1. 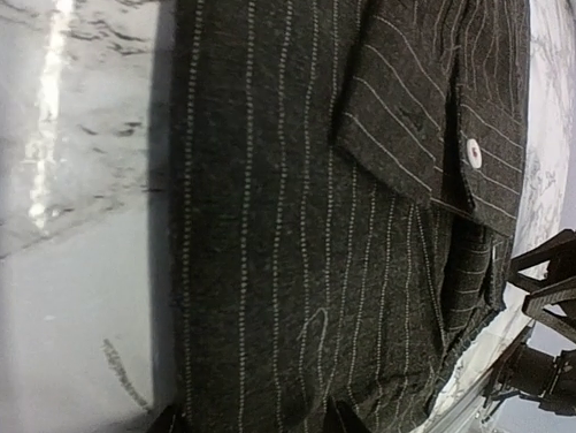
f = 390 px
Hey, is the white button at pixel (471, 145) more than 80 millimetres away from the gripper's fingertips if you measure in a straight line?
yes
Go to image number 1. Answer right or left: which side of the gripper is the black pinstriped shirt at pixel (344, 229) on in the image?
right
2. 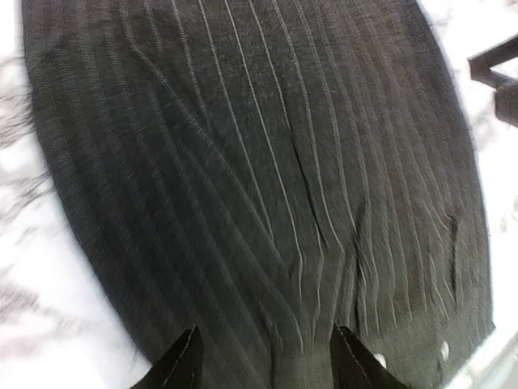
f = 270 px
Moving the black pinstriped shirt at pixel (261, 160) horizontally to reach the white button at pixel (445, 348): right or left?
right
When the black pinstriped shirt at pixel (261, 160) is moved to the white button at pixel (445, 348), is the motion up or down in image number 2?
down
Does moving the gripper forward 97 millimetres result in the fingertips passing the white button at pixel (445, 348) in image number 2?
yes
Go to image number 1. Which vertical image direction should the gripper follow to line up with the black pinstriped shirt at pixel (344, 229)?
up
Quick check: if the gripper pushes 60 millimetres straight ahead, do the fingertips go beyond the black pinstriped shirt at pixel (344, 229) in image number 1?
yes
